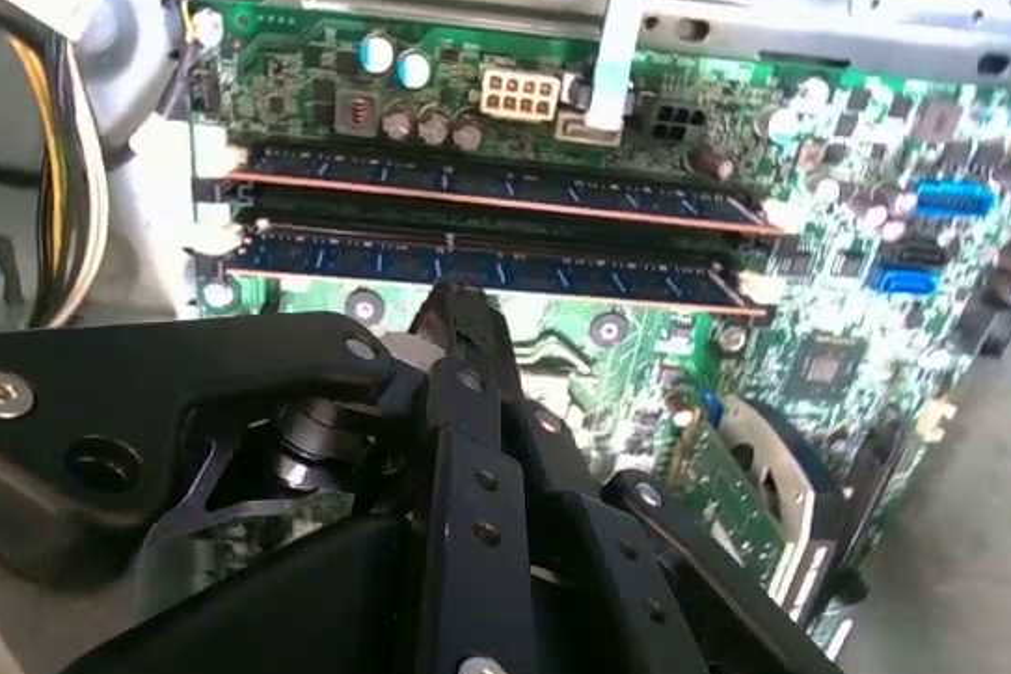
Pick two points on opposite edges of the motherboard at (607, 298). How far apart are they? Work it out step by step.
True span ≈ 22.9 cm
Edges: (234, 248), (998, 351)
Span in pixels = √((998 − 234)² + (351 − 248)²) = 771 px
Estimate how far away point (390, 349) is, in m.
0.130
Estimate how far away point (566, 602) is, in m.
0.087
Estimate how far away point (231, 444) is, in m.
0.097
